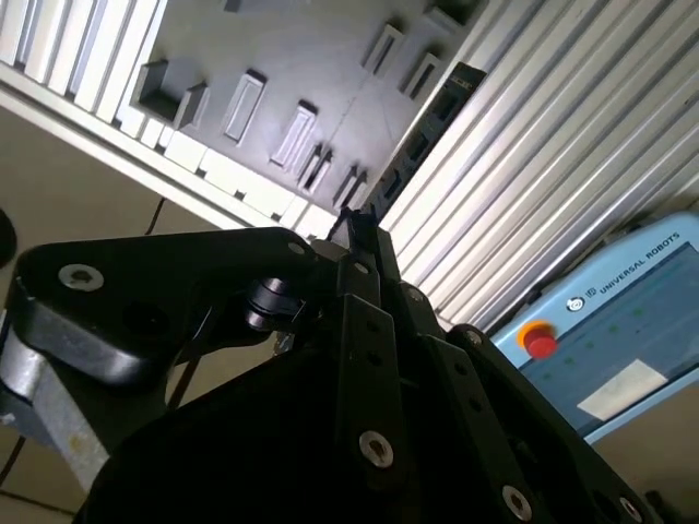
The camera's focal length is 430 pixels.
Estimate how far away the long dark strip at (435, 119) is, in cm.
14.7
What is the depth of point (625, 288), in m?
0.41
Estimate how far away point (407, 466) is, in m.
0.06
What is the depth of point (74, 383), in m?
0.07
